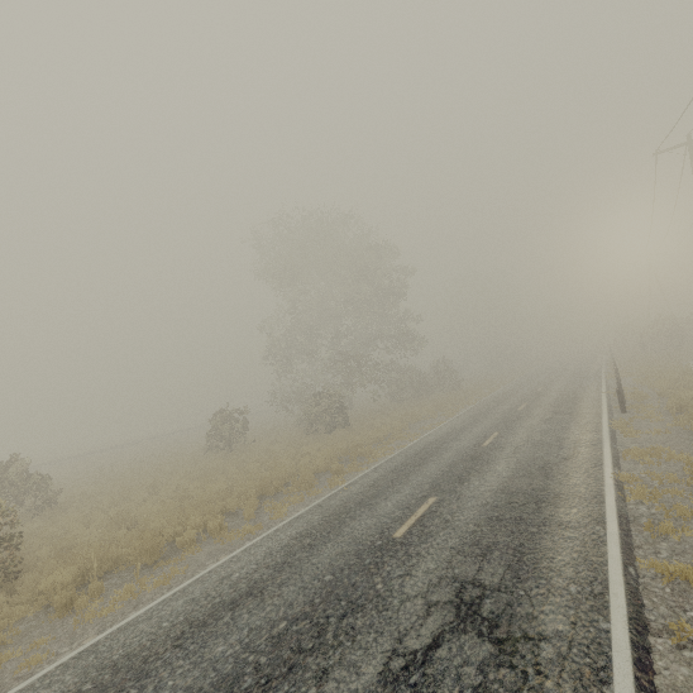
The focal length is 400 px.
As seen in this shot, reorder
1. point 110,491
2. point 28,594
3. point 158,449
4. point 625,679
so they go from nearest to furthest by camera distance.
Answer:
point 625,679 → point 28,594 → point 110,491 → point 158,449

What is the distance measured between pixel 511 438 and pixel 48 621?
1390cm

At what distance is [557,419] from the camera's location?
1681 cm

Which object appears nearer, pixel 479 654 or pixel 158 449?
pixel 479 654

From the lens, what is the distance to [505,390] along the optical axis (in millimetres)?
31711

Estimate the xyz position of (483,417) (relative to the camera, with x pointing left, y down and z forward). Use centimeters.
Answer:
(-682, 359, 2033)

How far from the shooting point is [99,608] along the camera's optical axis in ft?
25.9

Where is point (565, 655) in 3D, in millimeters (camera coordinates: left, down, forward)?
(-2383, 3373, 4427)

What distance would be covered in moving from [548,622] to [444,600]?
1.32m

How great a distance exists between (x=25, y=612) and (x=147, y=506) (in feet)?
22.9

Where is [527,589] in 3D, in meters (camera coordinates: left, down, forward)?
(-2.53, 3.41, 5.67)

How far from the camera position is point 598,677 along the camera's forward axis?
4.11 metres

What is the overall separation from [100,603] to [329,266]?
28.2 metres

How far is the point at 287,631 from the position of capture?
18.3ft

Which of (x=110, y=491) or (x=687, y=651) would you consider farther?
(x=110, y=491)

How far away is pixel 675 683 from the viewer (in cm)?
404

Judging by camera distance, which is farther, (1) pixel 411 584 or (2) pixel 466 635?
(1) pixel 411 584

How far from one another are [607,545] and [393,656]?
410cm

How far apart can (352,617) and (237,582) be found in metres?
2.85

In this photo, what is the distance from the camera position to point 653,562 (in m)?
5.96

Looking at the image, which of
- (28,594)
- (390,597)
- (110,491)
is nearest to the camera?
(390,597)

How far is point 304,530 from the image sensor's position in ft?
31.1
